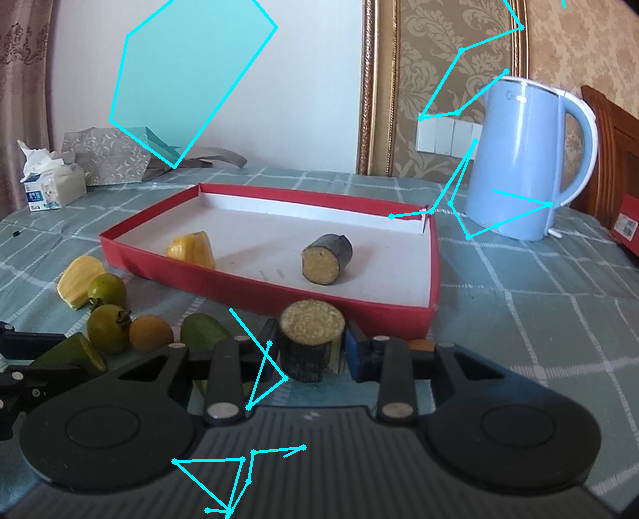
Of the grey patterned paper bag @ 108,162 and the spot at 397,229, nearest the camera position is the spot at 397,229.
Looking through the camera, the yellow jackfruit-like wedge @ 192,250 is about 0.229 meters away.
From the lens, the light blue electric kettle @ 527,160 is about 0.319 meters away.
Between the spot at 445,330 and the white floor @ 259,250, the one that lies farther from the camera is the white floor @ 259,250.
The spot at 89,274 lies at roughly 0.205 meters from the camera.
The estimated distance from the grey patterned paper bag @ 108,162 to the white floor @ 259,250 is 0.481 meters.
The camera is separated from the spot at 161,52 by 0.668 meters.
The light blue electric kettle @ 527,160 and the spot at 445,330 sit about 0.299 meters from each other.
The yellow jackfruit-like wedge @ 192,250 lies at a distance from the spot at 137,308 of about 0.070 meters.
